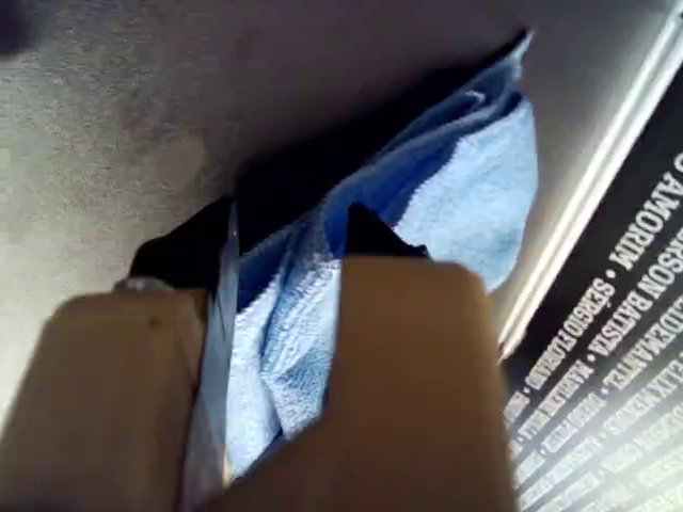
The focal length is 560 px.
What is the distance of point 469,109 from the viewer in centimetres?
17.1

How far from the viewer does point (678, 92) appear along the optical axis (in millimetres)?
510
